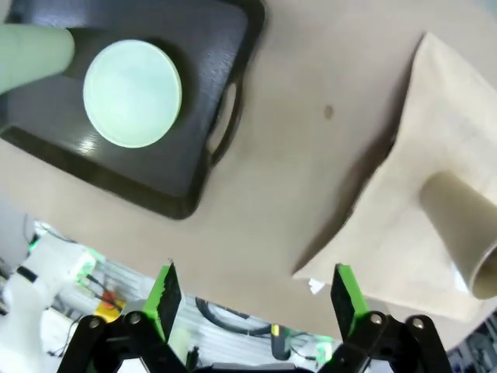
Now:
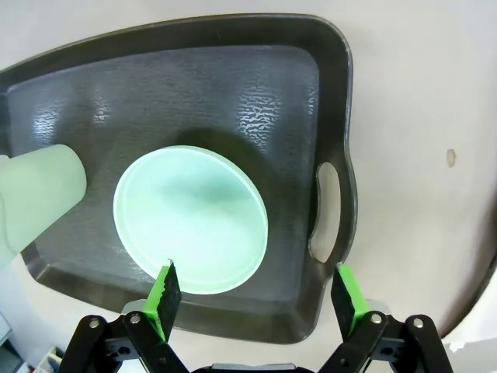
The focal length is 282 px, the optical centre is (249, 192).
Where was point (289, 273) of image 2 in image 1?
[188, 159]
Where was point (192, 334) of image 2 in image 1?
[104, 201]
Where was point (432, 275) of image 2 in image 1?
[297, 202]
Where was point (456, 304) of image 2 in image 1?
[317, 241]
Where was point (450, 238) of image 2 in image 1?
[317, 176]
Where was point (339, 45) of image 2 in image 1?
[263, 10]
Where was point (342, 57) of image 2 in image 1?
[262, 17]
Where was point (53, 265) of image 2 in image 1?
[15, 121]
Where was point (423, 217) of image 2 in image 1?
[297, 149]
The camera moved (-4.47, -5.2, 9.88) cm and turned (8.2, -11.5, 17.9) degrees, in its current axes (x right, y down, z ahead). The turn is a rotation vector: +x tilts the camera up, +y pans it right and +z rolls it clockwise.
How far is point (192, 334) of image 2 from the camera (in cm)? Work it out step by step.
In image 1: (104, 201)
Lens distortion: too large to triangulate
Estimated depth: about 32.0 cm
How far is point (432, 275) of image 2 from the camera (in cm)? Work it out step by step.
In image 1: (297, 202)
Lens distortion: too large to triangulate
Estimated depth: about 23.3 cm
